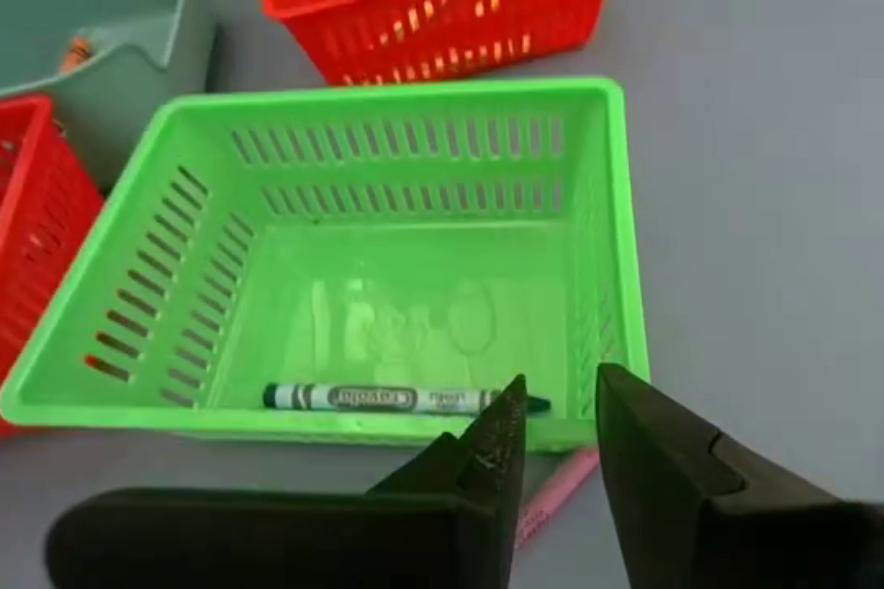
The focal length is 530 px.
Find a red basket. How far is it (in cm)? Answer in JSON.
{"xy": [375, 41], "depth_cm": 21.9}
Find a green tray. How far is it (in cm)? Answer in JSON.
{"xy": [360, 236], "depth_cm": 20.9}
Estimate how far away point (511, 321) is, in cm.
18.4
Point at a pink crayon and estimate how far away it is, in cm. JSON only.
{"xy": [580, 465], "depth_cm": 15.3}
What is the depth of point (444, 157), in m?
0.187
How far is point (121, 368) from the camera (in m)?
0.150
